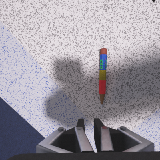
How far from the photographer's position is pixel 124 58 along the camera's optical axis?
0.574 ft

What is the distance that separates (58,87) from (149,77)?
15.1 centimetres

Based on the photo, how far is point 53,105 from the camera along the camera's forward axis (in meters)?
0.187

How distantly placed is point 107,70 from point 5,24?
0.190m

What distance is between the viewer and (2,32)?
0.603 ft

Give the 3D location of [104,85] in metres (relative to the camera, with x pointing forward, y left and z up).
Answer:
(0.169, -0.039, -0.009)

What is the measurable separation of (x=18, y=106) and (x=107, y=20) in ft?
0.698

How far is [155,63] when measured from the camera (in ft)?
0.567

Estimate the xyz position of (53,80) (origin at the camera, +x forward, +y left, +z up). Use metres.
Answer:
(0.184, 0.046, -0.001)

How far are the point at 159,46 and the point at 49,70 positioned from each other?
0.601ft

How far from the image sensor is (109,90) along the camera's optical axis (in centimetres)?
18.0

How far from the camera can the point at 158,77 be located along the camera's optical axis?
17.4 cm

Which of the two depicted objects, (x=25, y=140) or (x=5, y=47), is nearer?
(x=5, y=47)

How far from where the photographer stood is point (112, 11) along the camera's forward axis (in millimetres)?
172

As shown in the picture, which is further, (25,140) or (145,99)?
(25,140)

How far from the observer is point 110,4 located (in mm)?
171
